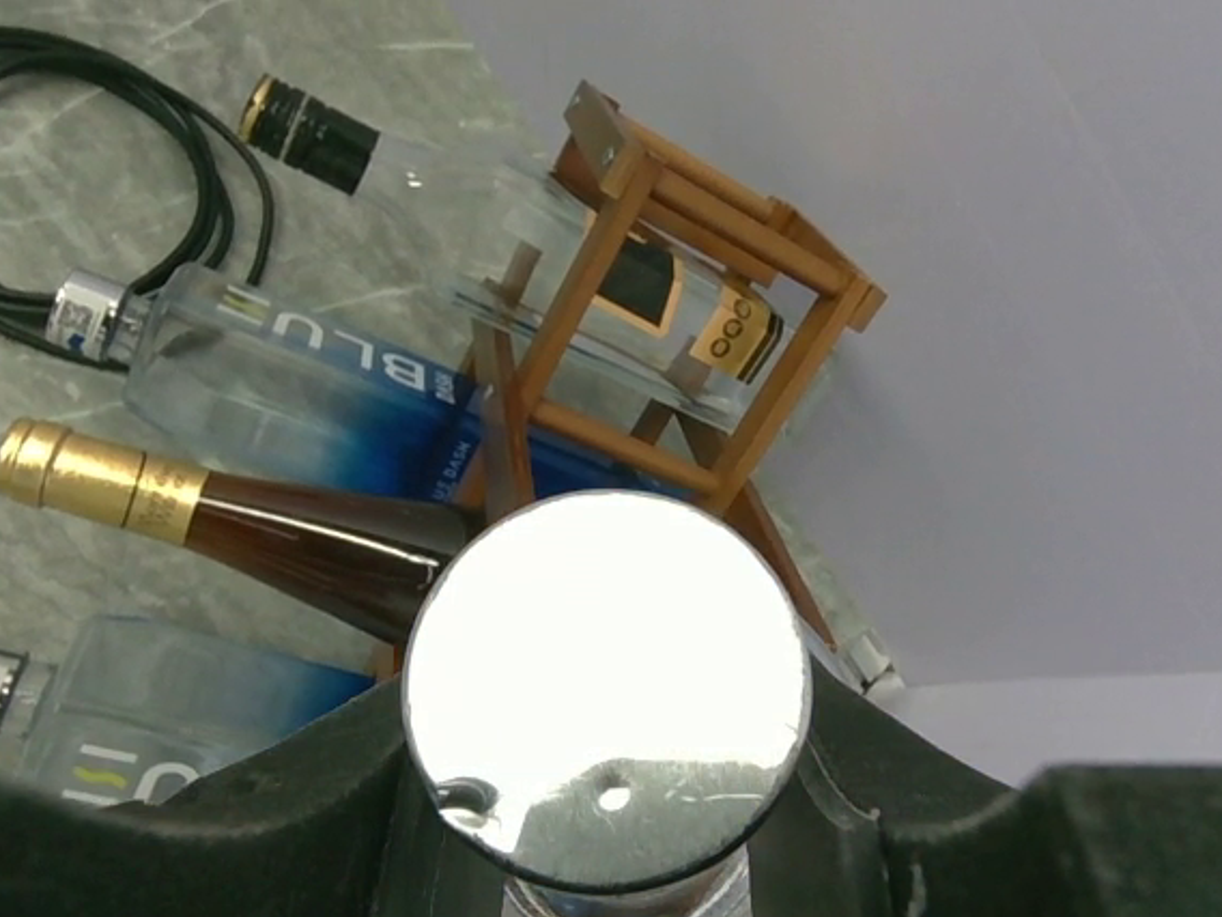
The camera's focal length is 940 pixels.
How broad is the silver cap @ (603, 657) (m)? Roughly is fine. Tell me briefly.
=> It measures about 0.03 m.
